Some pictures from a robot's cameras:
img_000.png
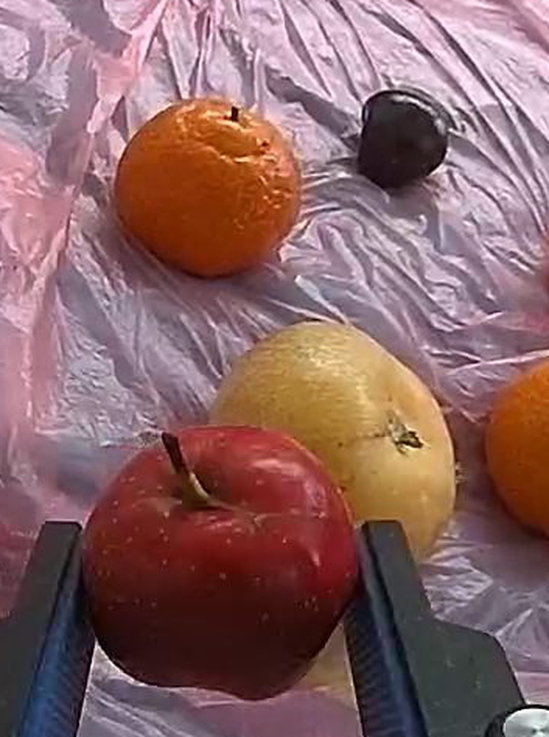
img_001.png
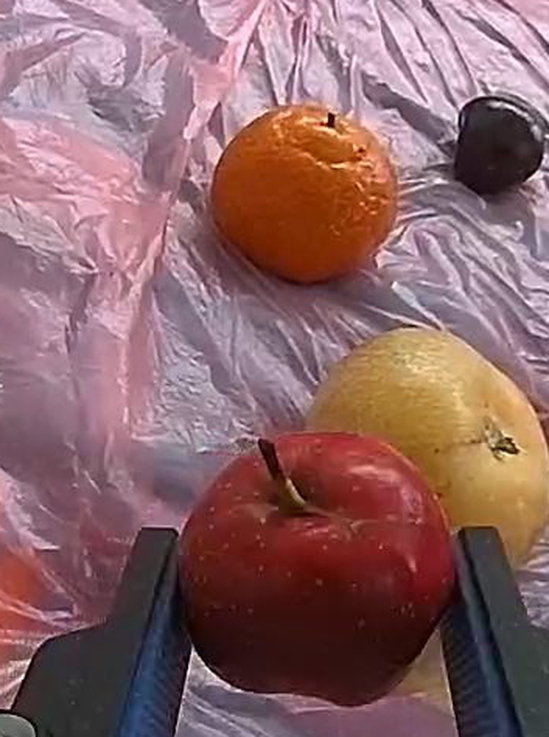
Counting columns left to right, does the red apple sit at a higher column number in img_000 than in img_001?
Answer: no
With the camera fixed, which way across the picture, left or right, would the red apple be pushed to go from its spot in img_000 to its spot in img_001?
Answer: right
